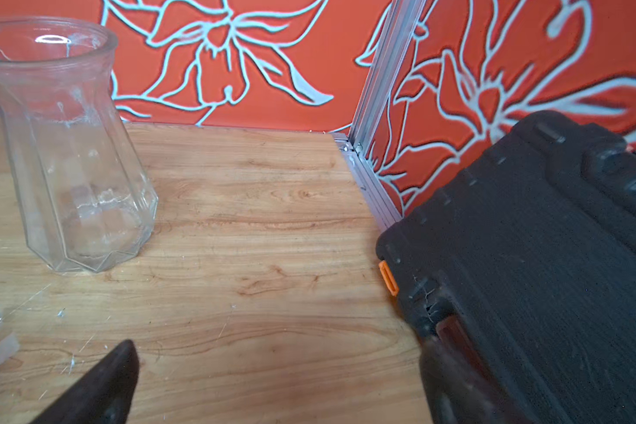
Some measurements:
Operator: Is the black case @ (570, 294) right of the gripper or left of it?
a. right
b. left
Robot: a.
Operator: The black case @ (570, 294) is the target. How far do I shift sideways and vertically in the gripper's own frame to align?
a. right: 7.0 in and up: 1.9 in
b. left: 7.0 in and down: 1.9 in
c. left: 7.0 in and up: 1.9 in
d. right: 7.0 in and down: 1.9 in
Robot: d.
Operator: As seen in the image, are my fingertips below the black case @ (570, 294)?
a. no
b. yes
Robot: b.
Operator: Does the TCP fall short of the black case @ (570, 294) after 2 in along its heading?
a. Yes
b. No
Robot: a.
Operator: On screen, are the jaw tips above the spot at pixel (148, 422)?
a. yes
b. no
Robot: a.
